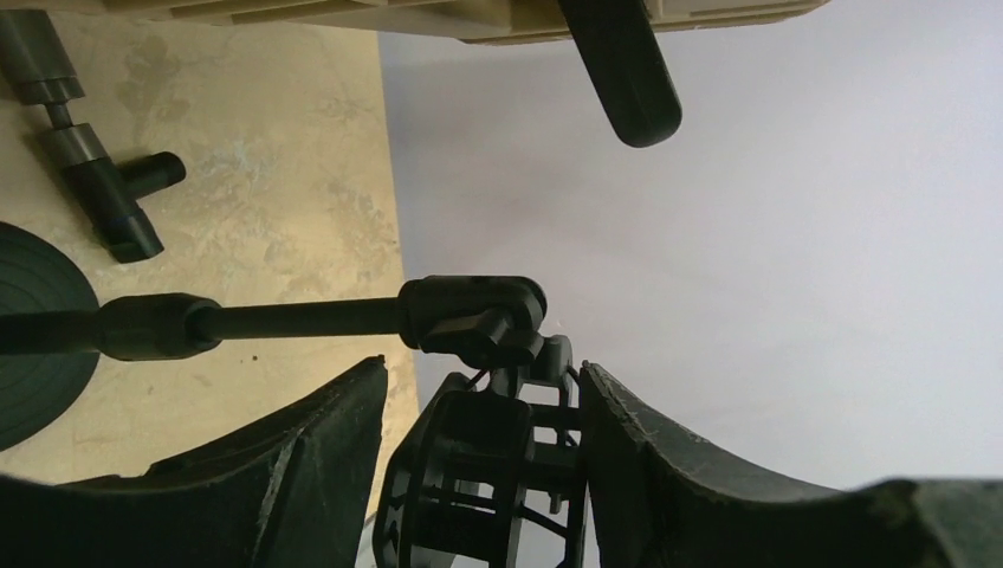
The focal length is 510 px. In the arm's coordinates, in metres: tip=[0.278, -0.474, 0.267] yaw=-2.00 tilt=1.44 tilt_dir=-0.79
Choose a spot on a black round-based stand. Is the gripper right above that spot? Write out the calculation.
Black round-based stand: at (43, 283)
Going straight down, the gripper lands at: (482, 371)
Gap right in the picture: about 0.005 m, after correcting for the viewing angle (in raw pixels, the point is left of the landing spot)
Gap up in the picture: about 0.058 m
Picture right, in the arm's axes = (cos(yaw), sin(yaw)) = (cos(-2.00), sin(-2.00)) = (-0.416, -0.909)
Picture up, in the arm's axes = (-sin(yaw), cos(yaw)) = (0.909, -0.416)
Move = gap right * picture right + gap up * picture up = 0.005 * (-0.416, -0.909) + 0.058 * (0.909, -0.416) = (0.051, -0.029) m
New position = tip + move = (0.278, -0.474) + (0.051, -0.029) = (0.329, -0.503) m
Distance to move = sqrt(0.051^2 + (-0.029)^2) = 0.059 m
Lined up (within 0.02 m)? 0.059 >= 0.02, so no
